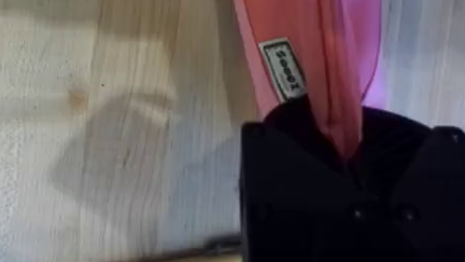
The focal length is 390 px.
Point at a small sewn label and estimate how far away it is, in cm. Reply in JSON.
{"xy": [277, 51], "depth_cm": 18.0}
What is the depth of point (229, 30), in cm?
23.7
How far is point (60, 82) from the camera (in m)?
0.217
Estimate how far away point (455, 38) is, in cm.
27.3
